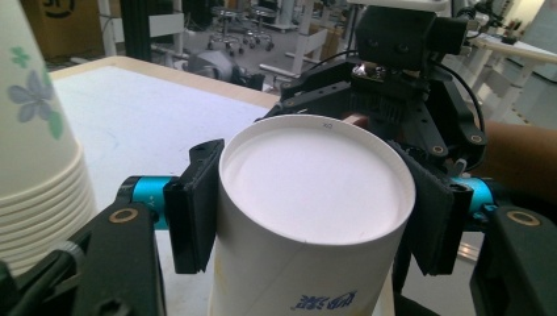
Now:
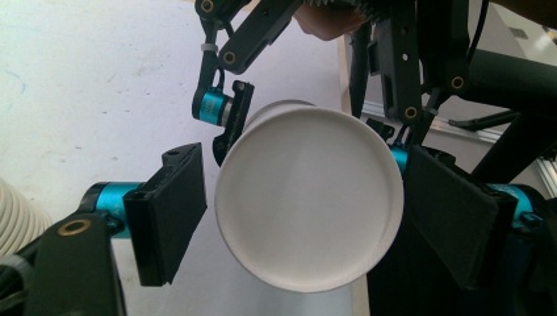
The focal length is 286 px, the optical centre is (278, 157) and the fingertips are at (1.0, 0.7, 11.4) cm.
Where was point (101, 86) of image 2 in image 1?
[173, 153]
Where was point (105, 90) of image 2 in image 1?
[176, 156]
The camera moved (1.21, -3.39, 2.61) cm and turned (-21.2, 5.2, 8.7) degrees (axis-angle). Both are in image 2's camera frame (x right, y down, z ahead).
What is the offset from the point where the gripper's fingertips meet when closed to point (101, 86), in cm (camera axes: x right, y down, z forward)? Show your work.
Match in image 1: (173, 153)
Lens distortion: small
Corrected for the turn = (173, 153) rotated by (21.2, -5.2, -8.7) degrees = (126, 60)
Disparity in y = 60 − 86 = -26 px
Pixels from centre = 60 − 157 = -97 px
Depth = (focal length × move down − pixels from centre × move ahead) ÷ disparity = (286 × (-3.39) − (-97) × 2.61) ÷ (-26) = (-969.54 − (-253.17)) ÷ (-26) = -716.37 ÷ (-26) = 27.6 cm
Right of the camera ≈ -17.2 cm
Down from the camera ≈ -7.0 cm
From the fingertips = (right, down, depth) − fingertips = (-17.2, -7.0, 27.6) − (1.0, 0.7, 11.4) = (-18.2, -7.7, 16.2) cm
Between the fingers? no
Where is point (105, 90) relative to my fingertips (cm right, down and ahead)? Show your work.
Match in image 1: (176, 156)
Lens distortion: small
Corrected for the turn = (176, 156) rotated by (21.2, -5.2, -8.7) degrees = (130, 63)
Disparity in y = 63 − 90 = -27 px
Pixels from centre = 63 − 157 = -94 px
Depth = (focal length × move down − pixels from centre × move ahead) ÷ disparity = (286 × (-3.39) − (-94) × 2.61) ÷ (-27) = (-969.54 − (-245.34)) ÷ (-27) = -724.2 ÷ (-27) = 26.8 cm
Right of the camera ≈ -16.3 cm
Down from the camera ≈ -6.4 cm
From the fingertips = (right, down, depth) − fingertips = (-16.3, -6.4, 26.8) − (1.0, 0.7, 11.4) = (-17.3, -7.1, 15.4) cm
Between the fingers? no
